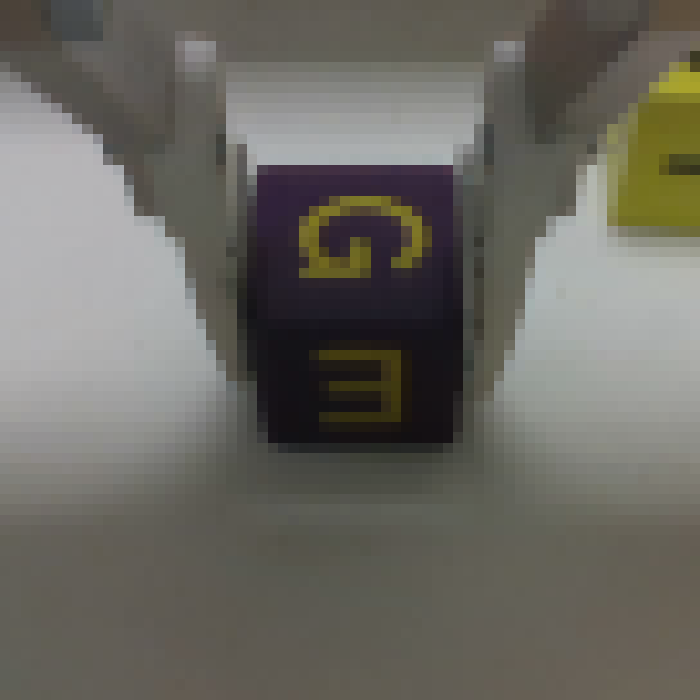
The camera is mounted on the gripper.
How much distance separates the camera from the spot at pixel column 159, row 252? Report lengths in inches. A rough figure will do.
That's 9 in.
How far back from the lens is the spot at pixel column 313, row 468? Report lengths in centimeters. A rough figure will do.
Estimated at 19 cm.
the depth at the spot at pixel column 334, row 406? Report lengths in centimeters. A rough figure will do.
Close to 20 cm.
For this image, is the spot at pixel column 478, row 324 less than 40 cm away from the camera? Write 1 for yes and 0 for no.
1
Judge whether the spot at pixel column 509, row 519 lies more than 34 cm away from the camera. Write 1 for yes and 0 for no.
0
